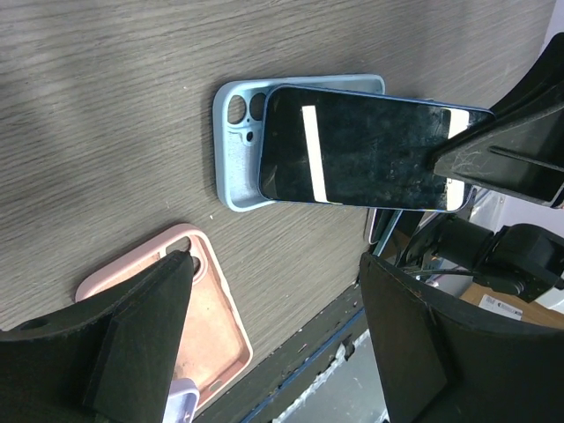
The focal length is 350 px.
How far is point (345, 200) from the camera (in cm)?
22.1
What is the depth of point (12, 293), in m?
0.154
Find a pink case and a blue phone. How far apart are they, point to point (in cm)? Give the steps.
Pink case: at (214, 352), depth: about 26.2 cm
Blue phone: at (339, 147), depth: about 20.6 cm
Offset across the image: about 16.8 cm
Depth offset = 26.2 - 20.6 = 5.6 cm
Total distance = sqrt(offset across the image^2 + depth offset^2) = sqrt(16.8^2 + 5.6^2) = 17.7 cm
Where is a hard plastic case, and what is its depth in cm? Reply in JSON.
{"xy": [238, 154], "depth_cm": 20.5}
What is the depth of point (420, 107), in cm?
20.1
